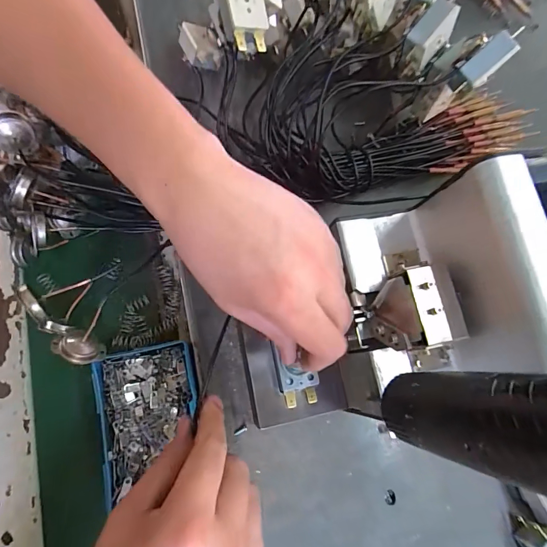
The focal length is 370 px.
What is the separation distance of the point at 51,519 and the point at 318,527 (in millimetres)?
197

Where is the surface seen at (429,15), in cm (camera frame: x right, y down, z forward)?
(11.4, -18.9, 27.0)

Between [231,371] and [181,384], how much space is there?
0.044 metres

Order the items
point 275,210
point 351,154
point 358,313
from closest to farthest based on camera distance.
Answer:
point 275,210 < point 358,313 < point 351,154

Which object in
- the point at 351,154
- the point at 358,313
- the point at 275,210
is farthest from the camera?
the point at 351,154

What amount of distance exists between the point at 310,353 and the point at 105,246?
21.7 centimetres

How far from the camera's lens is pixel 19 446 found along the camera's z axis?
0.895 ft

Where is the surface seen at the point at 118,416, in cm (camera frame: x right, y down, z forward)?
(-11.7, 10.8, 28.0)

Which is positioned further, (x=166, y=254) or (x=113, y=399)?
(x=166, y=254)

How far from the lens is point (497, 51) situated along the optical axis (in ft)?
0.832

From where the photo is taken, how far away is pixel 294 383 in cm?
25.7

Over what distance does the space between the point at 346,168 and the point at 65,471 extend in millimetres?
332

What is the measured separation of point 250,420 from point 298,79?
286mm

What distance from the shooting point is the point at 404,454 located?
0.290 m

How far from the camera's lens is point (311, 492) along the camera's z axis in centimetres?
27.1

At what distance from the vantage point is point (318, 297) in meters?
0.190

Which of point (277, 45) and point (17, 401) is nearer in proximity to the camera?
point (17, 401)

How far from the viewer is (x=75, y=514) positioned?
27.9 cm

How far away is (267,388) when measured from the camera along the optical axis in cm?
26.1

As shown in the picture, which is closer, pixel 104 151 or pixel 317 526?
pixel 104 151

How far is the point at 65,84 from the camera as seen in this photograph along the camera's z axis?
0.193 metres

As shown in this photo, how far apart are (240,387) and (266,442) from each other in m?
0.044

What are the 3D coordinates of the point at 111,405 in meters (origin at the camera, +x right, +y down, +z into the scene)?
(-0.123, 0.100, 0.281)
